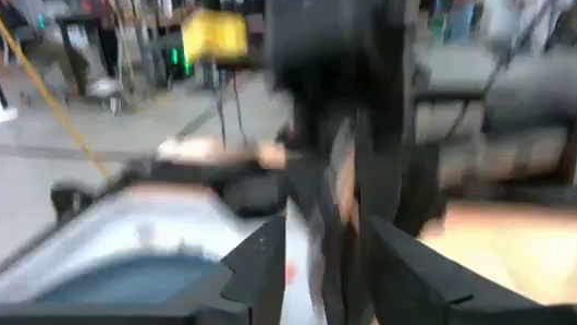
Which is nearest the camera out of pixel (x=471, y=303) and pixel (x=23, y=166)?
pixel (x=471, y=303)
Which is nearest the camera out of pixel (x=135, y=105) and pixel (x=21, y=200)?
pixel (x=21, y=200)
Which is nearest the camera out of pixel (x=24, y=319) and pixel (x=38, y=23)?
pixel (x=24, y=319)
